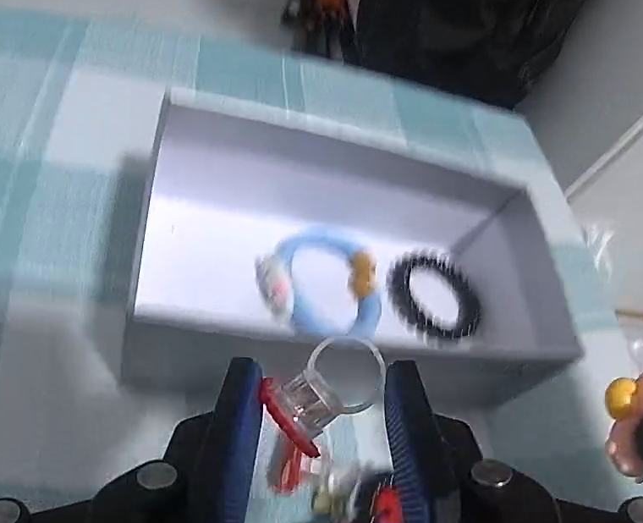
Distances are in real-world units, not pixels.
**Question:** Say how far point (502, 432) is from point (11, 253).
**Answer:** ~240 mm.

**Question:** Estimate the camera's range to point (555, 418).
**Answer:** ~256 mm.

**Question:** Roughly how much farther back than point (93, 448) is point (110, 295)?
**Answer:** ~34 mm.

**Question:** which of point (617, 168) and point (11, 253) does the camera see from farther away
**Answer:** Point (617, 168).

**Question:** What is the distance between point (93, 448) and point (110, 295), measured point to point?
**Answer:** ~64 mm.

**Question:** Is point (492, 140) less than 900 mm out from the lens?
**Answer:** Yes.

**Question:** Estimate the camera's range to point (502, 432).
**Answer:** ~238 mm.

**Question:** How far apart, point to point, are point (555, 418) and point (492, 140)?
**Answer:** ~219 mm.

